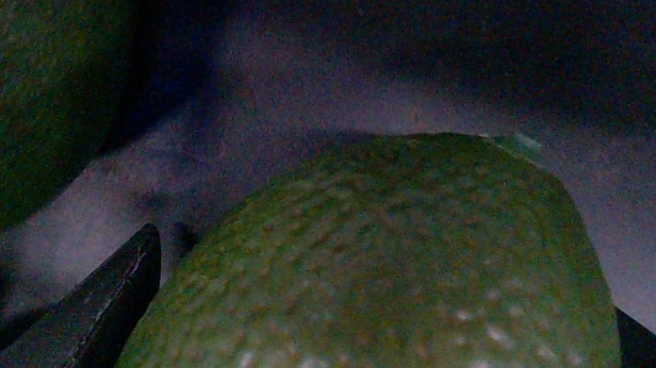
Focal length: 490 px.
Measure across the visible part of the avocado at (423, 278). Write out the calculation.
Physical span ≈ 5.7 cm
Edges: (170, 278), (605, 278)
Span in pixels = 605 − 170 = 435 px
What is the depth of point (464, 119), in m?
0.11
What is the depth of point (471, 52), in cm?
10.6
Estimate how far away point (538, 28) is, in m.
0.10
